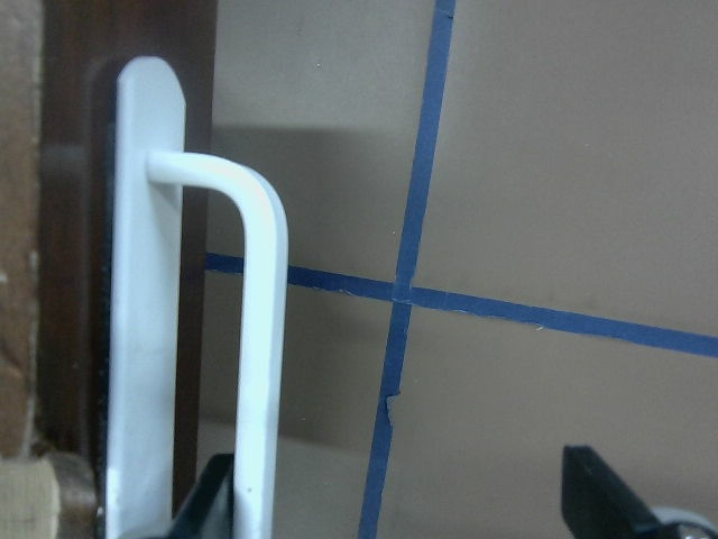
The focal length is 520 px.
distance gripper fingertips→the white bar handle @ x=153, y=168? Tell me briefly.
The distance from the fingertips to the white bar handle @ x=153, y=168 is 11.0 centimetres.
